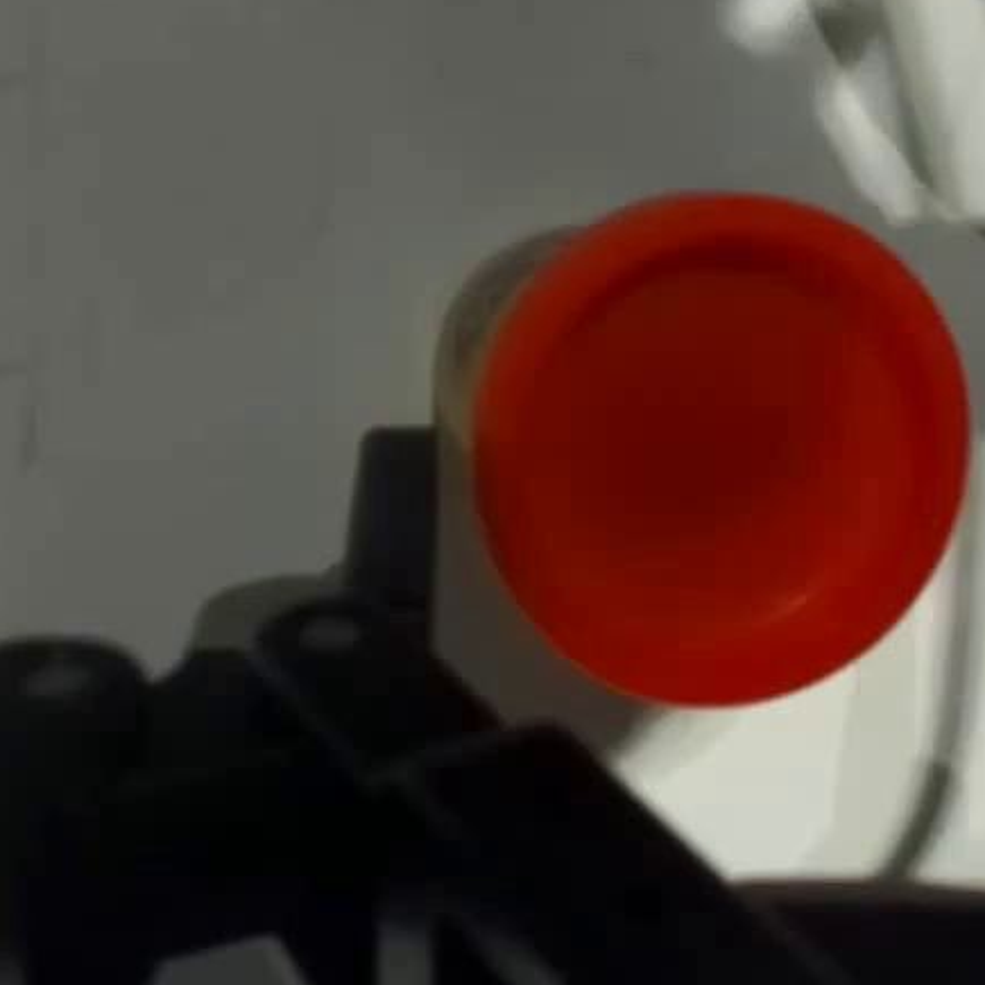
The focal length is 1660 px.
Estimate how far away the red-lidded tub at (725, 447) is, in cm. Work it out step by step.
Real size ≈ 5.1 cm
Edge pixels: (695, 192), (716, 706)
Size in the image = √((716 − 695)² + (706 − 192)²) = 514 px
Distance from the camera = focal length × real size ÷ size in the image = 1660 × 5.1 ÷ 514 = 16.5 cm
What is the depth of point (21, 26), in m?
0.195
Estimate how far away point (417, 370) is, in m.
0.210
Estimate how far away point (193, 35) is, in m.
0.199
